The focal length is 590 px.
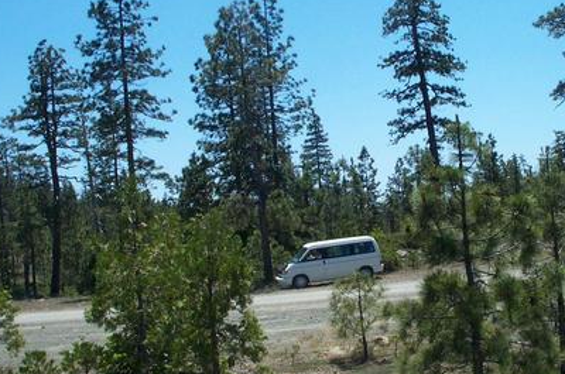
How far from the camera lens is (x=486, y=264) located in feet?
26.3

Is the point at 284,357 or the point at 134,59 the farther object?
the point at 134,59

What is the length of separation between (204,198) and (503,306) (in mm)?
20871

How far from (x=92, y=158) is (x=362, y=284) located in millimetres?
27834

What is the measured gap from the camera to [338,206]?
5047 cm

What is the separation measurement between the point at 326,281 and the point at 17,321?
11.0 meters

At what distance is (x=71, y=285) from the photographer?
4328cm

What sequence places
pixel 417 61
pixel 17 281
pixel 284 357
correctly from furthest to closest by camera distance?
pixel 17 281 > pixel 417 61 > pixel 284 357

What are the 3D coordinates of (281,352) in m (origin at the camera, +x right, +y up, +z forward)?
(0.00, -3.37, 12.03)

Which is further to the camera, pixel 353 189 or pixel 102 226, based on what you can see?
pixel 353 189

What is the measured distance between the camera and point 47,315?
2074cm

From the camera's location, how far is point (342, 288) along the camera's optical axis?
36.5ft

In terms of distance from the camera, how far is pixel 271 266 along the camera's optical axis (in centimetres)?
2697

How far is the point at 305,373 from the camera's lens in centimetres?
1060

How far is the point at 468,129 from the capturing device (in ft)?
24.5

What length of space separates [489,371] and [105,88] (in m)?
22.7

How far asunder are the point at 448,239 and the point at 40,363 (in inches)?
240

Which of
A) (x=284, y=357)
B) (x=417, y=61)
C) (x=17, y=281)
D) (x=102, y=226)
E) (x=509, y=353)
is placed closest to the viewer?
(x=509, y=353)

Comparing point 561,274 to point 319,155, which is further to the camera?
point 319,155

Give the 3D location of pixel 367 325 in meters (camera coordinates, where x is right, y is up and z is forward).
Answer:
(1.67, -2.69, 11.33)

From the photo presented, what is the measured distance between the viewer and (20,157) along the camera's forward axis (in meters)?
32.8

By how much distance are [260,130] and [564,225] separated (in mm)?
18160

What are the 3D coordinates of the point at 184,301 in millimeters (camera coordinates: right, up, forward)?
(-1284, -1511, 7868)
